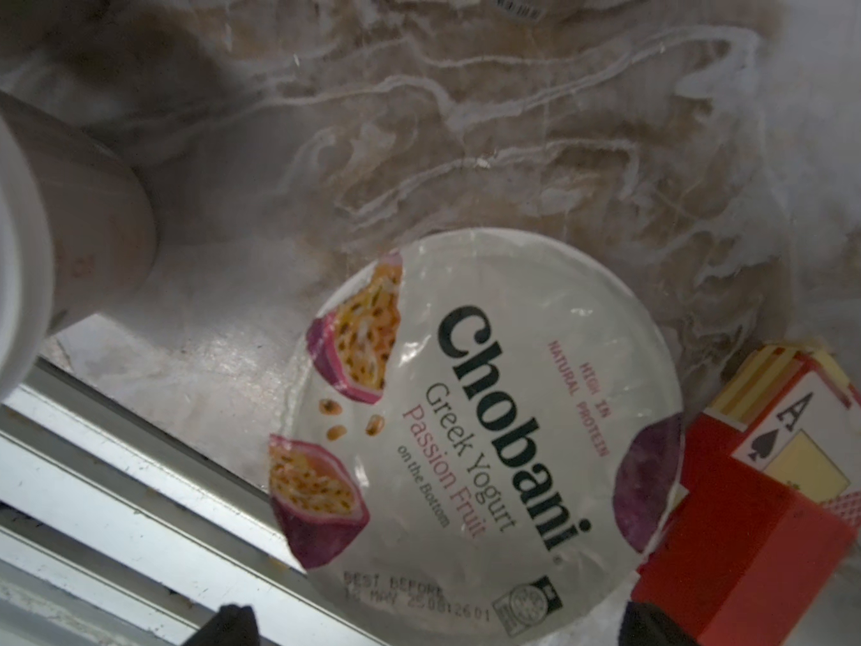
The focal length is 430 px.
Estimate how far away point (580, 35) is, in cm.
13.3
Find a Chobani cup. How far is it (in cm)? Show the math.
Location: (473, 448)
Edge pixels: (270, 440), (681, 440)
Span in the image = 681 - 270 = 411 px
True span ≈ 9.3 cm
Depth = focal length · true span / span in the image = 430 · 9.3 / 411 = 9.7 cm
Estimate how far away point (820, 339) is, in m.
0.164
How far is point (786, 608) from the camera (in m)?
0.127
